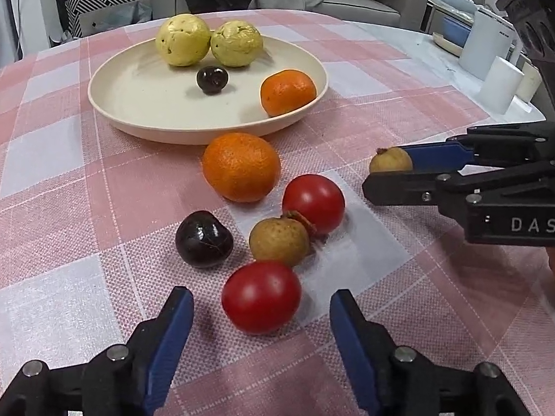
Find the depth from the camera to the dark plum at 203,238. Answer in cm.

12.8 cm

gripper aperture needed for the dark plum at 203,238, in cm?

2.6 cm

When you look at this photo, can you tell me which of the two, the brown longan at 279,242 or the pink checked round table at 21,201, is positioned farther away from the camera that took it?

The pink checked round table

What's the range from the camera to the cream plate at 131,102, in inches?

8.6 in

